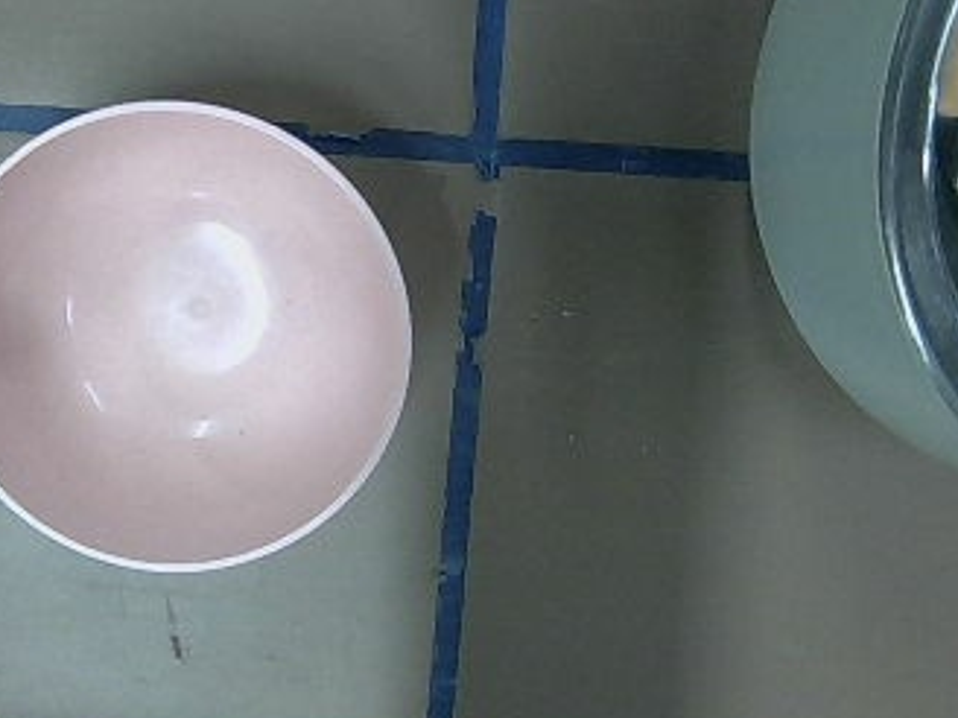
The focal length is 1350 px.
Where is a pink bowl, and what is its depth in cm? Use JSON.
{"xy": [170, 310], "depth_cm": 47.6}
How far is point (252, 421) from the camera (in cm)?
47.8
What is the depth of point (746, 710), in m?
0.516
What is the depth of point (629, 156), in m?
0.475
